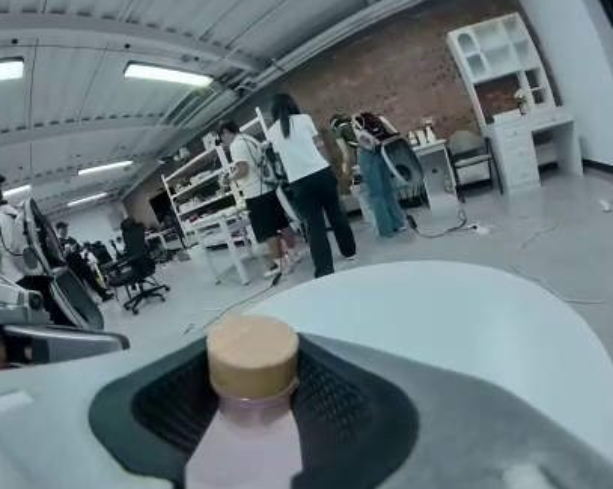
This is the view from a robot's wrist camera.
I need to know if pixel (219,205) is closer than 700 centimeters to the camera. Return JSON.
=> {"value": true}
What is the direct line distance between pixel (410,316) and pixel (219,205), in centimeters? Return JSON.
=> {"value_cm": 450.9}
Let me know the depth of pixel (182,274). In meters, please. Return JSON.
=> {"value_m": 3.562}
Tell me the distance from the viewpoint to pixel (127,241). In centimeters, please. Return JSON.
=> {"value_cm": 251.4}
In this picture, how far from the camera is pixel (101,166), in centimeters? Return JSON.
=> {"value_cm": 339.9}
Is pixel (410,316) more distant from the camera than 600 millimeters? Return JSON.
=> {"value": false}
